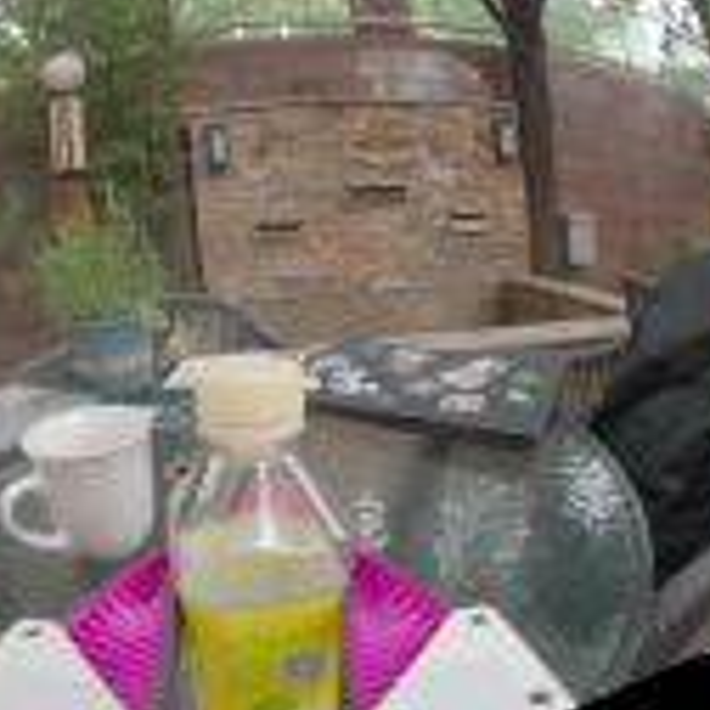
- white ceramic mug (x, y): (81, 481)
